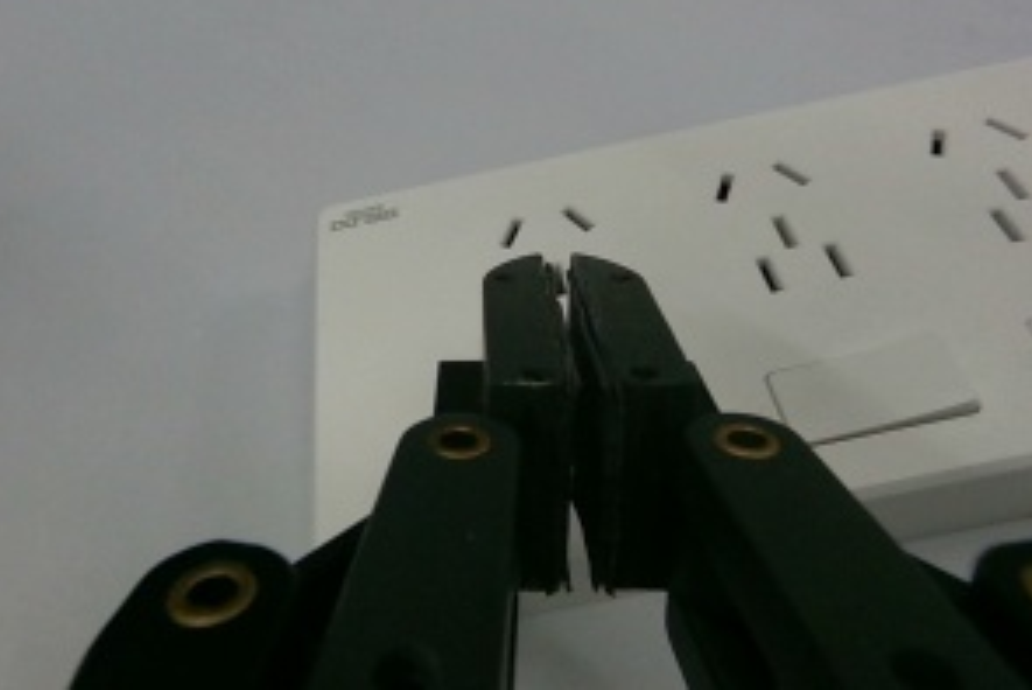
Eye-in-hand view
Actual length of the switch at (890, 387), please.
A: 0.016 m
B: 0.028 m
B
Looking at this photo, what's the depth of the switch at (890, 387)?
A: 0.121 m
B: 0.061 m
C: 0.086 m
A
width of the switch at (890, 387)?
0.013 m.
